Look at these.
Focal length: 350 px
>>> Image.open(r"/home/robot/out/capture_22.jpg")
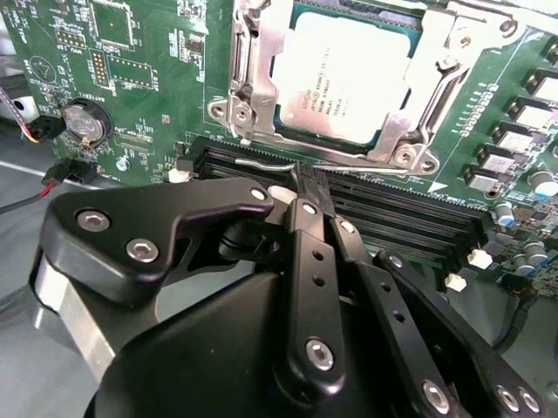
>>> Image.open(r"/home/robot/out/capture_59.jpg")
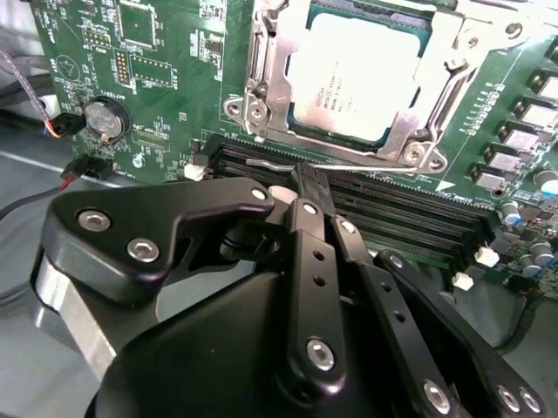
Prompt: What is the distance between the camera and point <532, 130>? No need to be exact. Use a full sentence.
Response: Along the camera's viewing axis, point <532, 130> is 13 cm out.

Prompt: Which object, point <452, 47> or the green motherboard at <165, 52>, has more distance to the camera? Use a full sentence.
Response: Comparing the green motherboard at <165, 52> and point <452, 47>, the more distant object is the green motherboard at <165, 52>.

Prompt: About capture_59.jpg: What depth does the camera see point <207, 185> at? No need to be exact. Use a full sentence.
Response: Measured from the camera, point <207, 185> is 10 cm away.

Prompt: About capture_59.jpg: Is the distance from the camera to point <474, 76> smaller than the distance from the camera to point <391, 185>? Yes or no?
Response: Yes

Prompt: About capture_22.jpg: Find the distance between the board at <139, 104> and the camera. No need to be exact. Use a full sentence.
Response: The board at <139, 104> is at a depth of 16 cm.

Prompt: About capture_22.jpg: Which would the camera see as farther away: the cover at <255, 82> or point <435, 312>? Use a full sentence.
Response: Between the cover at <255, 82> and point <435, 312>, the one lying at greater depth is the cover at <255, 82>.

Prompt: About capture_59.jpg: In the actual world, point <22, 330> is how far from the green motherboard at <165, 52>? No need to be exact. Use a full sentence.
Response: As the crow flies, point <22, 330> to the green motherboard at <165, 52> is 13 cm.

